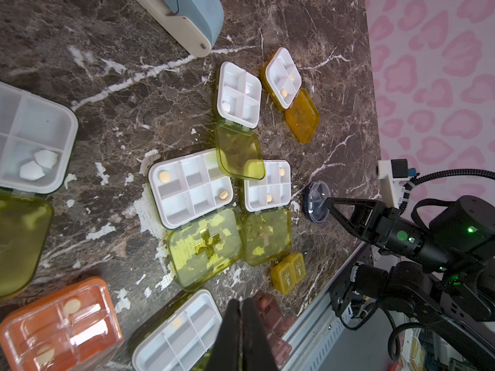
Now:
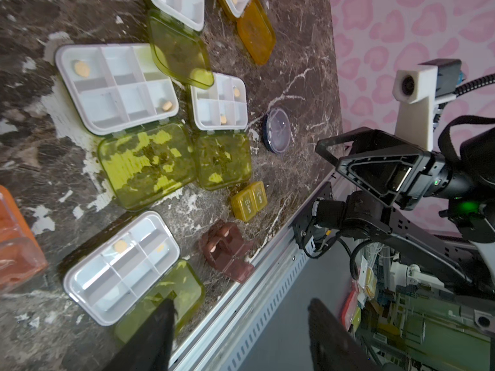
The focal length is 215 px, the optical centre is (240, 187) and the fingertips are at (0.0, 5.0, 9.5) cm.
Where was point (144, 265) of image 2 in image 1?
[193, 339]
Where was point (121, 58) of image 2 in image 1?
[192, 162]
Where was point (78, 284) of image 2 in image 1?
[141, 357]
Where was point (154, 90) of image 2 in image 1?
[215, 184]
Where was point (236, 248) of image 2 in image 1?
[274, 321]
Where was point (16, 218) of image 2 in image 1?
[108, 306]
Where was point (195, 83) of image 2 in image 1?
[249, 178]
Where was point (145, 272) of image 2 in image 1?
[193, 344]
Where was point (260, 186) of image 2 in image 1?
[300, 258]
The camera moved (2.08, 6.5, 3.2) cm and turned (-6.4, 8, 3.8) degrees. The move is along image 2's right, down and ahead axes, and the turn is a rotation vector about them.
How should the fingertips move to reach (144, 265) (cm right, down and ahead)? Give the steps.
In image 1: (193, 339)
Lens distortion: small, but non-square pixels can throw off triangulation
Estimated depth ≈ 21.6 cm
Right of the camera ≈ -9.7 cm
Down from the camera ≈ 7.3 cm
Offset = (right, down, depth) - fingertips = (-9.7, 7.3, 21.6) - (0.0, 5.0, 9.5) = (-9.7, 2.3, 12.1) cm
Is that point where the fingertips would close? no
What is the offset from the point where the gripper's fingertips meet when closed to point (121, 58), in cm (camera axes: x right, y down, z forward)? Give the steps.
In image 1: (192, 162)
Lens distortion: small
With the camera's turn undone = (192, 162) rotated by (6.4, -8, -3.8) degrees = (155, 140)
Parallax in y = 140 - 58 = 82 px
Pixels from centre = 140 - 187 = -47 px
Depth = (focal length × move down - pixels from centre × move ahead) / parallax = (215 × 6.5 - (-47) × 3.2) / 82 = (1397.5 - (-150.4)) / 82 = 1547.9 / 82 = 18.9 cm
Right of the camera ≈ -10.5 cm
Down from the camera ≈ -10.7 cm
Offset = (right, down, depth) - fingertips = (-10.5, -10.7, 18.9) - (0.0, 5.0, 9.5) = (-10.5, -15.7, 9.4) cm
Is that point where the fingertips would close? no
